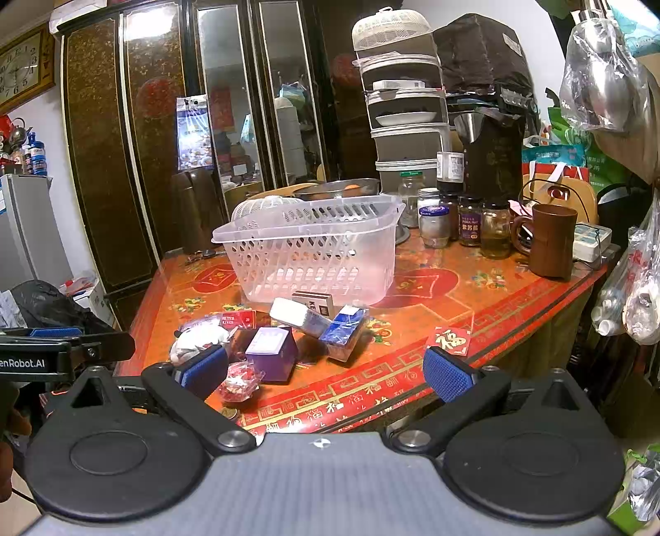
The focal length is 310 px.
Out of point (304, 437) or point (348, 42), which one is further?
point (348, 42)

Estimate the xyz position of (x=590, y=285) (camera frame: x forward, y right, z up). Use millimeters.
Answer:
(402, 474, -18)

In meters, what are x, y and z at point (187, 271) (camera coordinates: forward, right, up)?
(0.720, -0.353, 0.008)

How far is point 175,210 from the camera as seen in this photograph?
0.849 meters

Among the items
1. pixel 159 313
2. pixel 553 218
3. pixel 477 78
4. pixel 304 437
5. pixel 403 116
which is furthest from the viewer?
pixel 477 78

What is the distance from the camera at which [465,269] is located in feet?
1.628

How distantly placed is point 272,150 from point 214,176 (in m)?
0.310

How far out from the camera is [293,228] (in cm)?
39.1

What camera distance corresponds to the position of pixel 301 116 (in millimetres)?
1360

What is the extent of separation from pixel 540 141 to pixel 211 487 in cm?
125.3

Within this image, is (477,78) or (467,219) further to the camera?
(477,78)

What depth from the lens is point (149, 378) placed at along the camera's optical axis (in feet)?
0.250

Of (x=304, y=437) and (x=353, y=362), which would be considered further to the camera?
(x=353, y=362)

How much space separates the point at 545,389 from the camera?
0.067 m

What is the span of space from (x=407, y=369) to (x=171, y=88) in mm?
1424

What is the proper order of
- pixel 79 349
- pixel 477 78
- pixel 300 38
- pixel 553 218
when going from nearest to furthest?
1. pixel 79 349
2. pixel 553 218
3. pixel 477 78
4. pixel 300 38

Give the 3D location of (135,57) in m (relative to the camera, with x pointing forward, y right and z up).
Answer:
(0.912, -0.865, 0.978)

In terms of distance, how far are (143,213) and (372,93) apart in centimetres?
106.9

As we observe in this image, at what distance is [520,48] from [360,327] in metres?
1.393

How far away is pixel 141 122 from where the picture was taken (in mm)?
1043

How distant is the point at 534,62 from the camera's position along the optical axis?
0.853 metres

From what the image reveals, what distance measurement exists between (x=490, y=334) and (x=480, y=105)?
0.989 meters

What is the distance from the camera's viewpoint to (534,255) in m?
0.425
